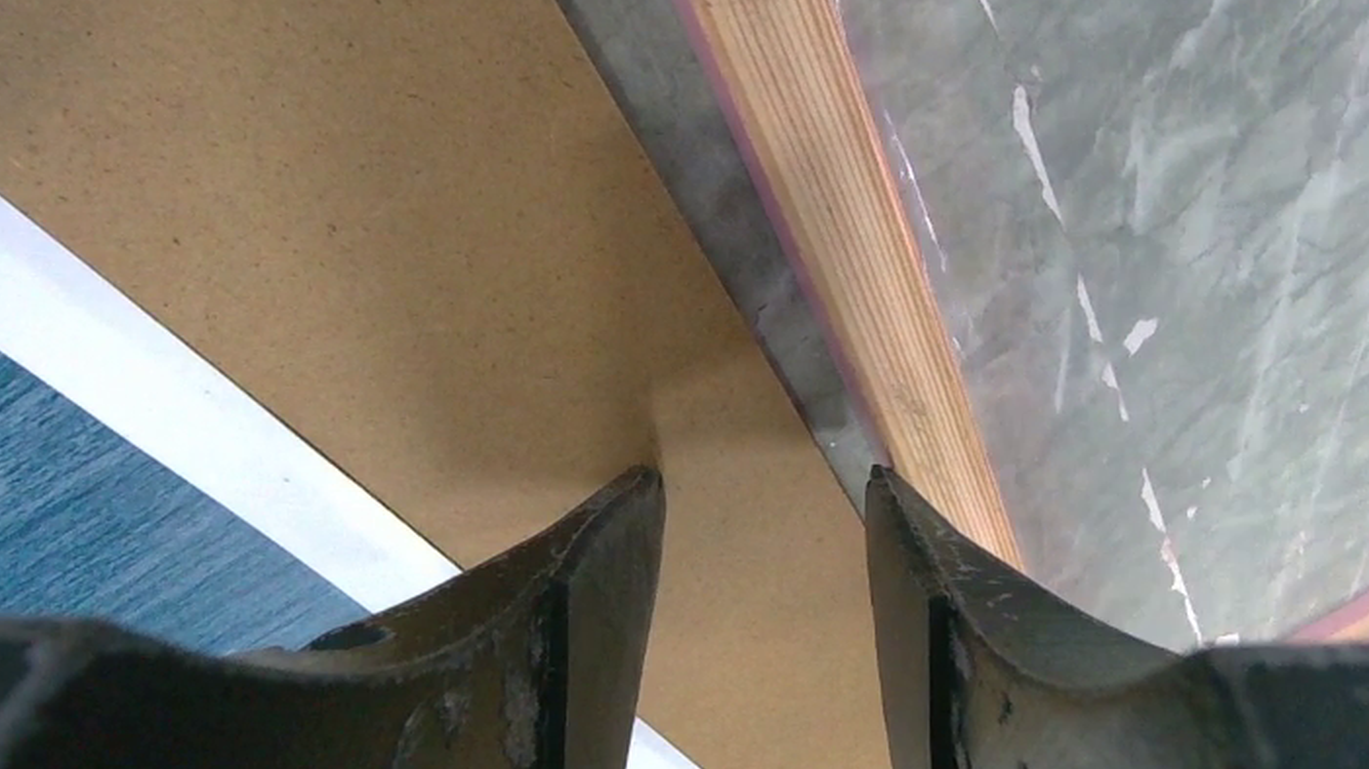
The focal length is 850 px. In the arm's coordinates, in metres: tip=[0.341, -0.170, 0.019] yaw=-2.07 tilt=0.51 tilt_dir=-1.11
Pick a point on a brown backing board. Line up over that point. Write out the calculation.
Brown backing board: at (293, 120)
Going straight down, the gripper lands at: (748, 455)
Error right in the picture: about -0.060 m
Error up in the picture: about 0.064 m
Picture right, in the arm's axes = (cos(yaw), sin(yaw)) = (cos(-2.07), sin(-2.07)) = (-0.479, -0.878)
Picture up, in the arm's axes = (-sin(yaw), cos(yaw)) = (0.878, -0.479)
Move = error right * picture right + error up * picture up = -0.060 * (-0.479, -0.878) + 0.064 * (0.878, -0.479) = (0.085, 0.022) m
Goal = tip + move = (0.341, -0.170) + (0.085, 0.022) = (0.426, -0.148) m
Distance to move = sqrt(0.085^2 + 0.022^2) = 0.088 m
Already lined up (within 0.02 m)? 0.088 >= 0.02, so no
